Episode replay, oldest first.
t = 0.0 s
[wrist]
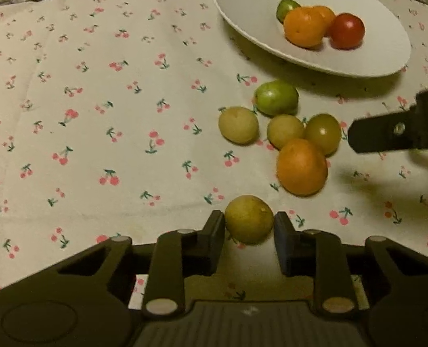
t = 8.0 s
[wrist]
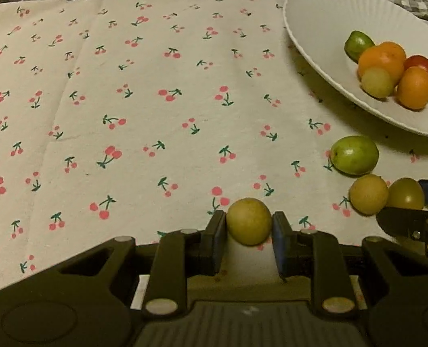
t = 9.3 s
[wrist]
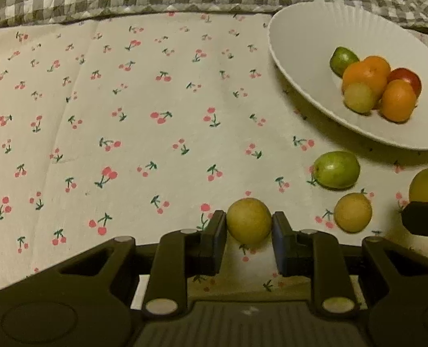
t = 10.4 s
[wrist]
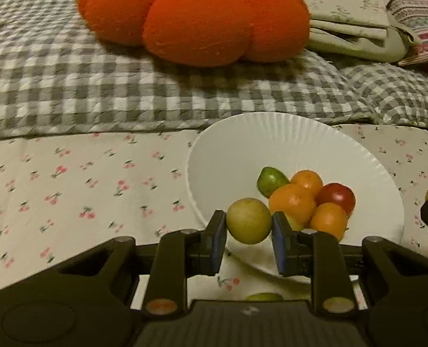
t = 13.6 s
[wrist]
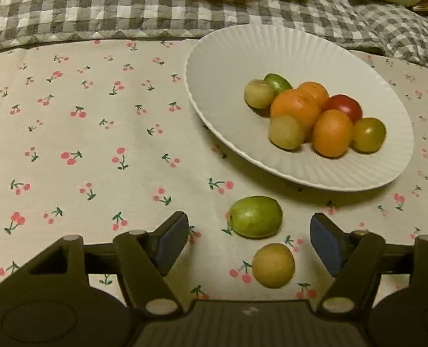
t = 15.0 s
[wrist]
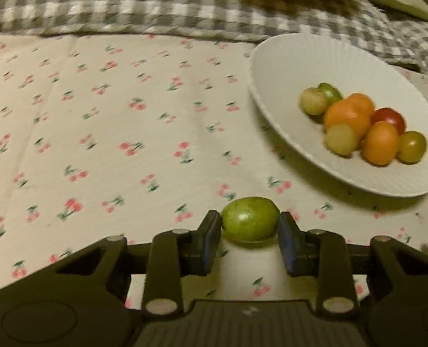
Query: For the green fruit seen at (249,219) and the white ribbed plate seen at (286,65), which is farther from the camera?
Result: the white ribbed plate
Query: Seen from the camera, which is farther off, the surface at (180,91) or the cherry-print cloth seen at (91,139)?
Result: the surface at (180,91)
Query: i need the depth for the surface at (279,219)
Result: 5.7 in
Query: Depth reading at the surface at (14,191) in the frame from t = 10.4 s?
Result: 10.1 in
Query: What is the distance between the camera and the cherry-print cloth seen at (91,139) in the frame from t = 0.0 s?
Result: 8.3 in
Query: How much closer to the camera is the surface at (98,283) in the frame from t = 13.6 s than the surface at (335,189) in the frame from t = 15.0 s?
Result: 2.6 in
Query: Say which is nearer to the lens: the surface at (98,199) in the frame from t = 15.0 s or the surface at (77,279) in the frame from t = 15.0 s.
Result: the surface at (77,279) in the frame from t = 15.0 s
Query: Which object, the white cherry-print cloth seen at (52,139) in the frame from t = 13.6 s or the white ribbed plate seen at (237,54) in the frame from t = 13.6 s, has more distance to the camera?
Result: the white ribbed plate
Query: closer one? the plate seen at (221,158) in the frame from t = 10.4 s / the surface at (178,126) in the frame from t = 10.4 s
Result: the plate seen at (221,158) in the frame from t = 10.4 s
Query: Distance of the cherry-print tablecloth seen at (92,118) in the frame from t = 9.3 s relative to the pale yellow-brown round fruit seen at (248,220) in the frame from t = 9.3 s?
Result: 6.4 in
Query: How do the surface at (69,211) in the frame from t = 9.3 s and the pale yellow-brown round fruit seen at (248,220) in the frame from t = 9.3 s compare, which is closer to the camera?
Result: the pale yellow-brown round fruit seen at (248,220) in the frame from t = 9.3 s
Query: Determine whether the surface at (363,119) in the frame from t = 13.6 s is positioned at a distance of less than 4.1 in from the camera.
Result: no
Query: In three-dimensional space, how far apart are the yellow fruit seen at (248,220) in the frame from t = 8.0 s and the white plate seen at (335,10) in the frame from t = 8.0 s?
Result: 10.0 in
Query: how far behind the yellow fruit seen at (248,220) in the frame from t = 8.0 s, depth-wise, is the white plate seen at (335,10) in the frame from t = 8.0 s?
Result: 4.7 in
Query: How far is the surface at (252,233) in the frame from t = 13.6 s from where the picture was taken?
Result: 7.4 in
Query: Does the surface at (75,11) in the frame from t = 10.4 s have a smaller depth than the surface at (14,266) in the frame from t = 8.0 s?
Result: no
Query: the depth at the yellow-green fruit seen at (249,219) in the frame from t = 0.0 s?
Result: 5.9 in
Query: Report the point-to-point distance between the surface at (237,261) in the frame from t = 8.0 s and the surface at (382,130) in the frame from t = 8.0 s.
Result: 6.2 in
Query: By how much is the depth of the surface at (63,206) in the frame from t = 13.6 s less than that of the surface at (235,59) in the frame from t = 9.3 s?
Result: 3.5 in
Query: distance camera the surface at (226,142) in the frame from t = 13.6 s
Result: 7.5 in
